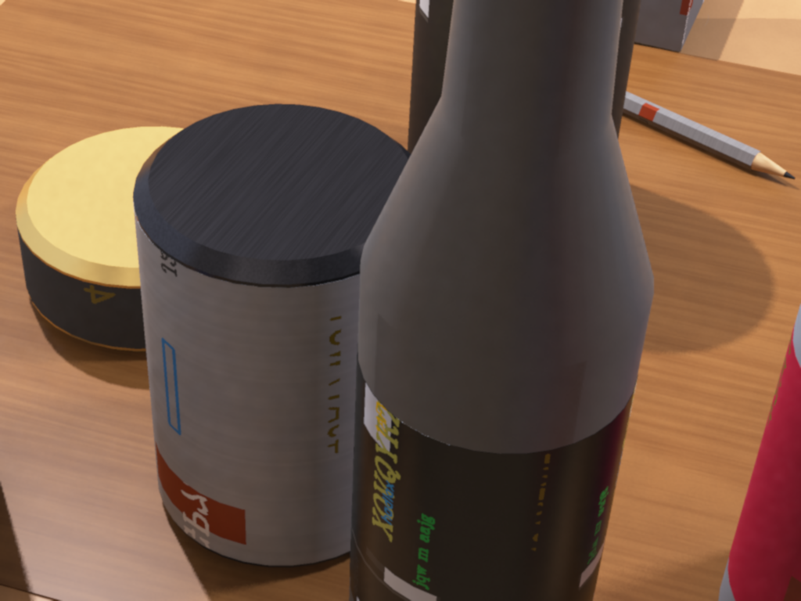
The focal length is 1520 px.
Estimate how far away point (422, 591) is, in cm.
33.5
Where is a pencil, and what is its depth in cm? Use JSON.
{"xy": [701, 136], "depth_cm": 58.6}
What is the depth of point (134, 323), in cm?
47.5
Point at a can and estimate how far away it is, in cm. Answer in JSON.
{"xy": [259, 322], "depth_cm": 36.0}
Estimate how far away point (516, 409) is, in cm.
29.4
